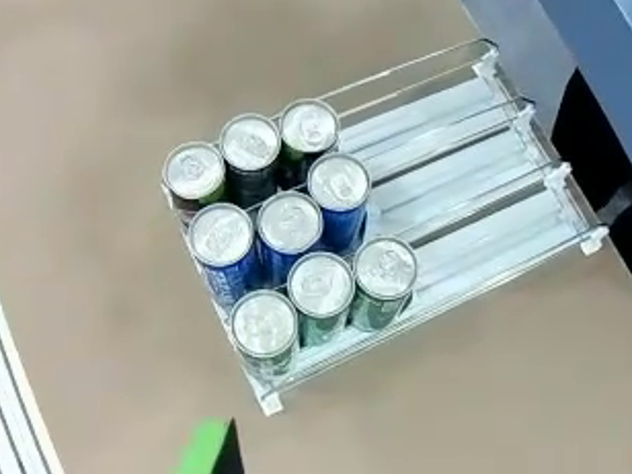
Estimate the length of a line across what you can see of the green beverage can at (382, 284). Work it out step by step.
Actual size ≈ 4.5 cm
Endpoints: (357, 283), (414, 286)
Size in the image = √((414 - 357)² + (286 - 283)²) = 57 px
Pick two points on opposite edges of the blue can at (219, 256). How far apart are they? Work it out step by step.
Actual size ≈ 4.5 cm
Endpoints: (200, 265), (252, 241)
Size in the image = √((252 - 200)² + (265 - 241)²) = 57 px
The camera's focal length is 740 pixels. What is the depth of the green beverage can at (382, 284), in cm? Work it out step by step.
Depth = focal length × actual size / size in the image = 740 × 4.5 / 57 = 58.4 cm
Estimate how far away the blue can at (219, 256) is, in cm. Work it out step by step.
Depth = focal length × actual size / size in the image = 740 × 4.5 / 57 = 58.4 cm
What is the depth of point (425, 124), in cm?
77.1
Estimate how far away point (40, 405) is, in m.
0.620
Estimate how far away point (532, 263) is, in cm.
73.8
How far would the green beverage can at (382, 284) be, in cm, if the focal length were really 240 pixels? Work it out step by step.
Depth = focal length × actual size / size in the image = 240 × 4.5 / 57 = 18.9 cm
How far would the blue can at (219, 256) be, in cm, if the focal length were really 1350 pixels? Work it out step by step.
Depth = focal length × actual size / size in the image = 1350 × 4.5 / 57 = 106.6 cm
